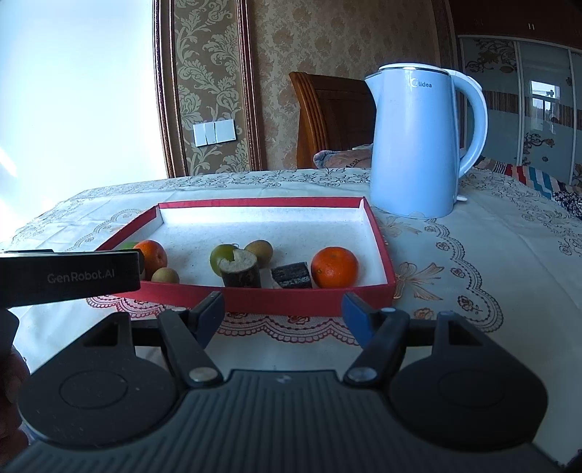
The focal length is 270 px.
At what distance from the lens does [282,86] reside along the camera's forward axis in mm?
1171

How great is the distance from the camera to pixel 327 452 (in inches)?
1.36

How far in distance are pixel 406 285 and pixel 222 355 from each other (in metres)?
0.175

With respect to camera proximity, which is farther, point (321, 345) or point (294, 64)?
point (294, 64)

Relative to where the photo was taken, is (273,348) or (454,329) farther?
(273,348)

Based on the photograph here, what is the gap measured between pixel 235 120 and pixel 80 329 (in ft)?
3.334

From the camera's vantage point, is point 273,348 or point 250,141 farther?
point 250,141

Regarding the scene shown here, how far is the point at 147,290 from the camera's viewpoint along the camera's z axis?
221 millimetres

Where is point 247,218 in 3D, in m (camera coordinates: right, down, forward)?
(-0.049, -0.016, 0.383)

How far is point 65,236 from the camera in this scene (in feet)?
1.319

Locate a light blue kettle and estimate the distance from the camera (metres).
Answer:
(418, 142), 0.341 metres

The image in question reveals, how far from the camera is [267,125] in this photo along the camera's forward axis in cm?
119.1

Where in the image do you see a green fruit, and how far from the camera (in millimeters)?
[222, 255], 256 millimeters

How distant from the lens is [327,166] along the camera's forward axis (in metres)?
1.129

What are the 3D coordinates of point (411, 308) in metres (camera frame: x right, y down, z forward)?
(0.109, 0.066, 0.205)

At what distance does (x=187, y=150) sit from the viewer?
0.970 metres

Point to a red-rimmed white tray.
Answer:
[291, 297]

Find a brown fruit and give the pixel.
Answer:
[259, 250]

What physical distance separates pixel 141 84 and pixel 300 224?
34.76 inches

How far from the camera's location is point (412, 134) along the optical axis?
0.341 m

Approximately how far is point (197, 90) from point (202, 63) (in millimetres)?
117
